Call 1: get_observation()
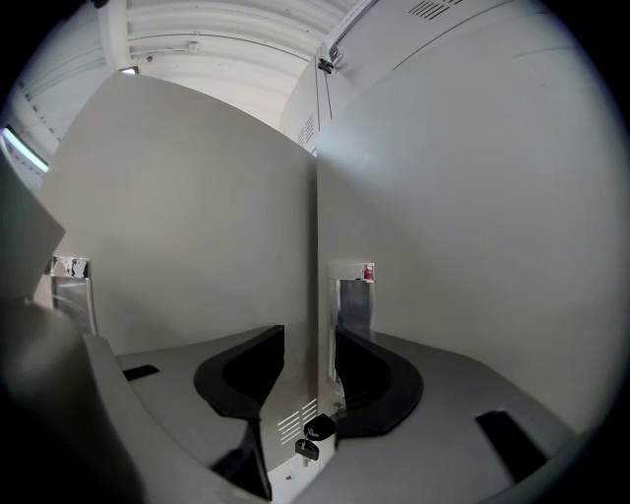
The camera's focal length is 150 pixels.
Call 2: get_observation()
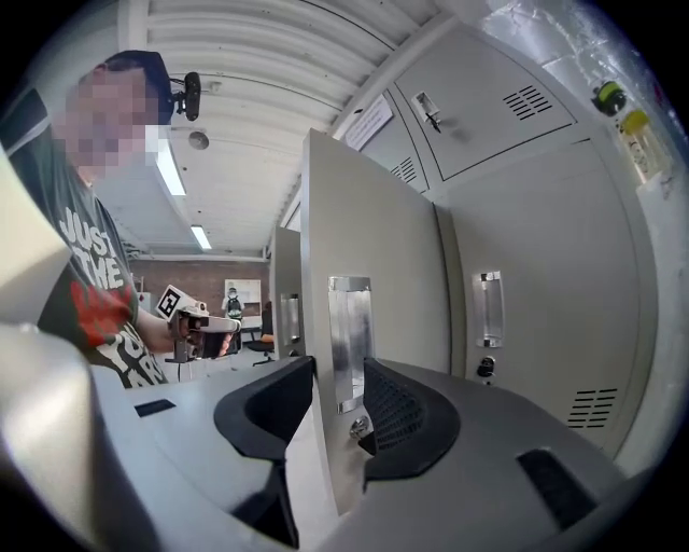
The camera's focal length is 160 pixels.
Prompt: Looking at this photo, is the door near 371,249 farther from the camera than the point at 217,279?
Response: No

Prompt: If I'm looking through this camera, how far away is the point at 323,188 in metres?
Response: 0.115

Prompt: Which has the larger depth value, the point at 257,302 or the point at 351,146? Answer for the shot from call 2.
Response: point at 257,302

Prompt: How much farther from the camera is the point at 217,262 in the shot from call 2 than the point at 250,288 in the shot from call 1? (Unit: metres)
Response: 3.632

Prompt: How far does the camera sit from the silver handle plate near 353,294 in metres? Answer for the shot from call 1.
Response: 0.106

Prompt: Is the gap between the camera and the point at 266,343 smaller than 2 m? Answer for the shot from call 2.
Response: No

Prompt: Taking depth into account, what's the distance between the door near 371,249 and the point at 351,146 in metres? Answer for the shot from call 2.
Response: 0.572

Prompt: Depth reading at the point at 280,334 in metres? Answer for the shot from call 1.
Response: 0.099

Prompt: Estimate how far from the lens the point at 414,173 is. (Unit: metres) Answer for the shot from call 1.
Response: 0.071

